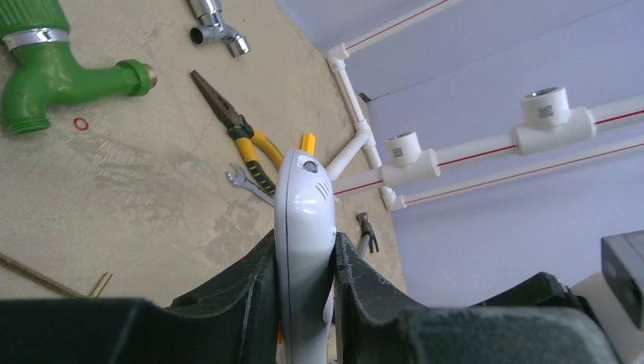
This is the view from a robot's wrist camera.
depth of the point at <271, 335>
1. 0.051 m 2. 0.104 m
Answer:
2. 0.104 m
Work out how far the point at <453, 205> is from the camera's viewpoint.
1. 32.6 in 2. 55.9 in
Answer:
1. 32.6 in
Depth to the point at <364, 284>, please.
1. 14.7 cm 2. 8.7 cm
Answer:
2. 8.7 cm
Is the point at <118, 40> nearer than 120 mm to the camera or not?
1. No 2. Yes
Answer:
1. No
